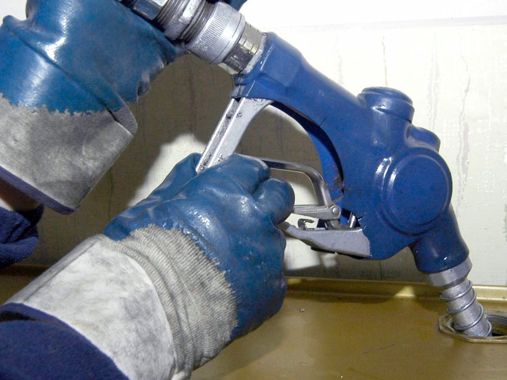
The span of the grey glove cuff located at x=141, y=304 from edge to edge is 12.7 centimeters.
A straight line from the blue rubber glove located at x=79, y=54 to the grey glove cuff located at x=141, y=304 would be 18.9 centimeters long.
